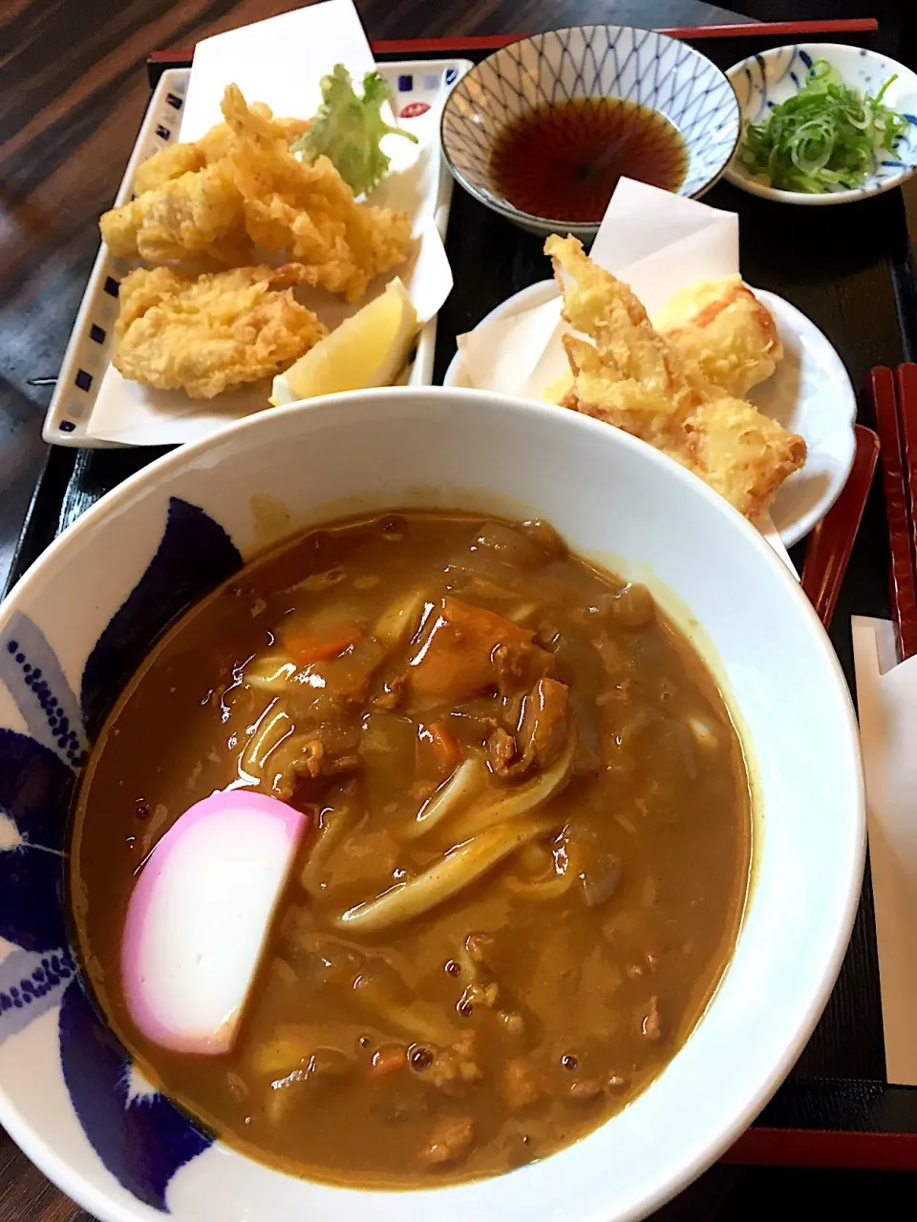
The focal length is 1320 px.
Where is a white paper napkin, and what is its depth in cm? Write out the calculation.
Location: (637, 260)
Opposite edges: (479, 388), (721, 212)
Size in the image = √((721 - 479)² + (388 - 212)²) = 299 px
Actual size ≈ 10.4 cm
Distance = focal length · actual size / size in the image = 1320 · 10.4 / 299 = 45.9 cm
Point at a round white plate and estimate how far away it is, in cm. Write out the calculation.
Location: (780, 397)
Opposite edges: (509, 298), (854, 445)
Size in the image = √((854 - 509)² + (445 - 298)²) = 375 px
Actual size ≈ 12.4 cm
Distance = focal length · actual size / size in the image = 1320 · 12.4 / 375 = 43.6 cm
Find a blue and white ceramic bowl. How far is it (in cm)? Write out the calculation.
Location: (588, 77)
Opposite edges: (444, 118), (730, 90)
Size in the image = √((730 - 444)² + (118 - 90)²) = 287 px
Actual size ≈ 11.3 cm
Distance = focal length · actual size / size in the image = 1320 · 11.3 / 287 = 52.0 cm
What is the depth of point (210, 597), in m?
0.361
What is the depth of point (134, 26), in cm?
58.7
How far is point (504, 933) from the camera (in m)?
0.324
